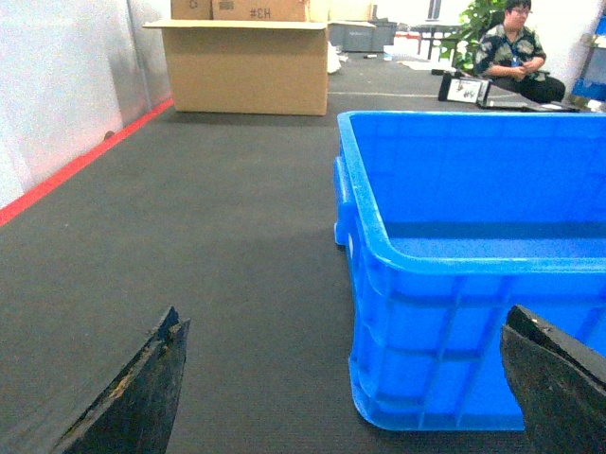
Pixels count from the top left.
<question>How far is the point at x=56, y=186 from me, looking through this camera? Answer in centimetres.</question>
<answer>approx. 69 centimetres</answer>
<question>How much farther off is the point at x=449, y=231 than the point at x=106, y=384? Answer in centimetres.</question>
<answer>approx. 47 centimetres</answer>
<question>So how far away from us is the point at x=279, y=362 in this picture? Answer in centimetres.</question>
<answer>approx. 36 centimetres</answer>
